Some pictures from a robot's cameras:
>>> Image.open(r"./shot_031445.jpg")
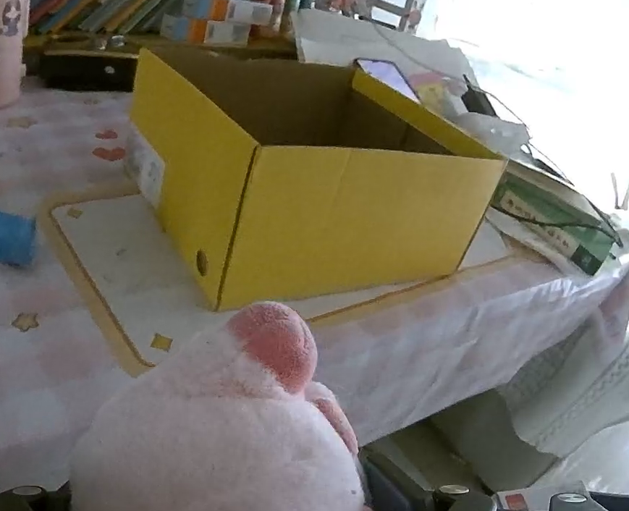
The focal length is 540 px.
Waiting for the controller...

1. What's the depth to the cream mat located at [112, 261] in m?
Estimated at 0.362 metres.
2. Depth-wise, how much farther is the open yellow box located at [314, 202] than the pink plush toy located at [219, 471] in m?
It's 0.248 metres deeper.
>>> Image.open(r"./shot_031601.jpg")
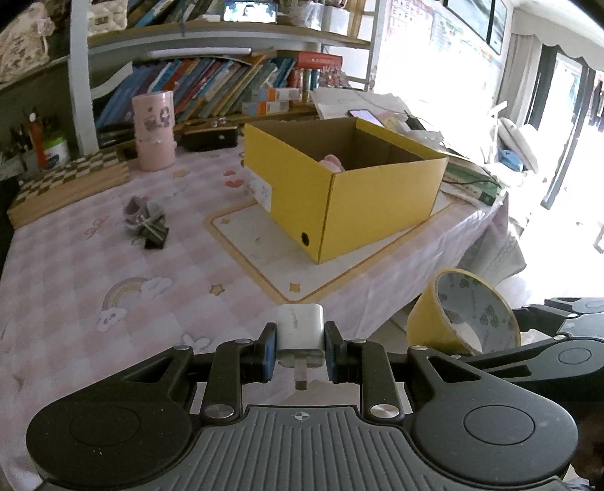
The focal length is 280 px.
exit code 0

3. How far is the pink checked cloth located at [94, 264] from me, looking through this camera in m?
0.300 metres.
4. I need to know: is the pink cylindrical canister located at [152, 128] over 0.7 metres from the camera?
No.
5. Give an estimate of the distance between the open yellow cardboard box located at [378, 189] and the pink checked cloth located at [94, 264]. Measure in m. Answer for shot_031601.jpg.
Roughly 0.375 metres in a straight line.
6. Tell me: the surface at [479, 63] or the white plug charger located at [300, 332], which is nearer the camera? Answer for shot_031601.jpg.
The white plug charger located at [300, 332].
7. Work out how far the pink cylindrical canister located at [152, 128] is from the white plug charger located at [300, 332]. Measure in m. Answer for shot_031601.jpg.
Roughly 0.532 metres.
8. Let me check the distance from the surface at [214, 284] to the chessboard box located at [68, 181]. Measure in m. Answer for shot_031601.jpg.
That's roughly 0.401 metres.
